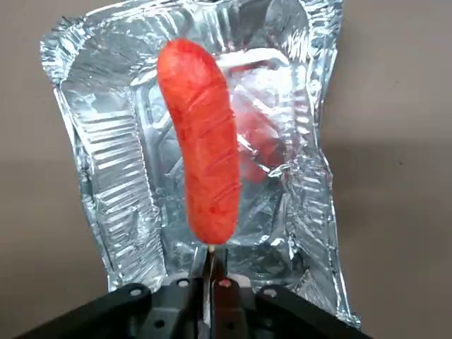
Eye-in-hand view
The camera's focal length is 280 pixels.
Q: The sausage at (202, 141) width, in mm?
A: Somewhere near 24 millimetres.
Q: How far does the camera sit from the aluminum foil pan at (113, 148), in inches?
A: It's roughly 6.9 inches from the lens.
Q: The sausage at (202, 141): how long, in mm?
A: I'd put the sausage at (202, 141) at 87 millimetres.
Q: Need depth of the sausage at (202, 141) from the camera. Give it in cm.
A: 10.9 centimetres.
